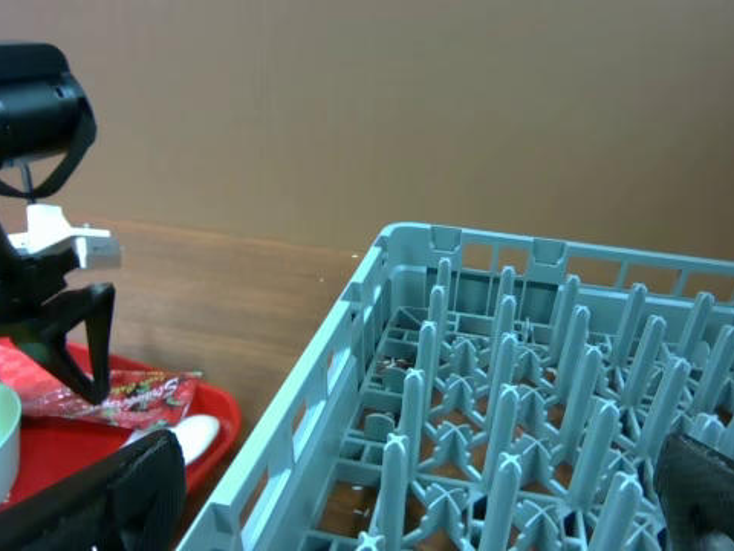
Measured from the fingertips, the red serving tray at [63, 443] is 33.5 centimetres away.
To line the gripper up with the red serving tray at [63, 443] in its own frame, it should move 23.6 centimetres to the left and 16.4 centimetres down.
